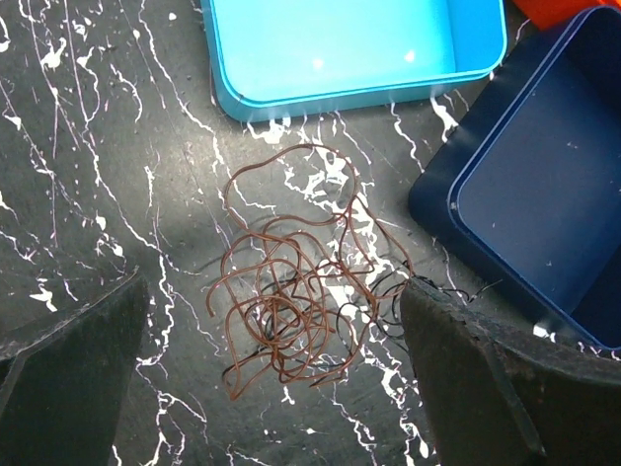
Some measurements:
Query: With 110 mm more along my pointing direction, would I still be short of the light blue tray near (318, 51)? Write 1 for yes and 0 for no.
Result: 1
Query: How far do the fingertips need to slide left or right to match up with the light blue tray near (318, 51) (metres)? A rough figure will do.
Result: Right 0.03 m.
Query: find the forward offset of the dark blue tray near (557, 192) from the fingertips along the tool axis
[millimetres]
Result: 168 mm.
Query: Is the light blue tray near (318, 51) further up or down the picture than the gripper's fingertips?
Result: Up.
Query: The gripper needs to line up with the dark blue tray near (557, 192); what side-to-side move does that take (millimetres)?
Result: Right 234 mm.
